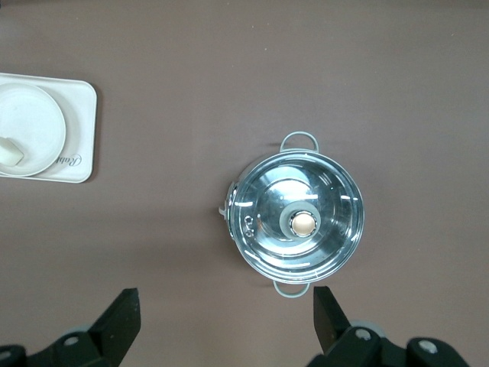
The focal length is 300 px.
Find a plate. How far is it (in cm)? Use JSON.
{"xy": [33, 124], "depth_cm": 63.9}
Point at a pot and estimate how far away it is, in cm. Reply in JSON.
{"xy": [293, 209], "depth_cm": 49.3}
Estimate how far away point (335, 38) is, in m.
0.641
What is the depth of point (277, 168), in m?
0.597
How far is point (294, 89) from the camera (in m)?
0.646
